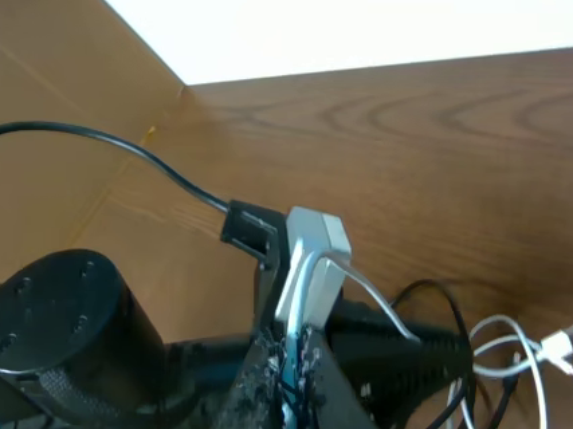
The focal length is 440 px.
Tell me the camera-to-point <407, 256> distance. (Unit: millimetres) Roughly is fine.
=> 474 millimeters
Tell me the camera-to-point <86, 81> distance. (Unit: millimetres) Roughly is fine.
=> 908 millimeters
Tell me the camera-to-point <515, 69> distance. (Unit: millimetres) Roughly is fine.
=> 528 millimeters
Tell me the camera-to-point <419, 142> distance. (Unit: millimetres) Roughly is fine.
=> 552 millimeters
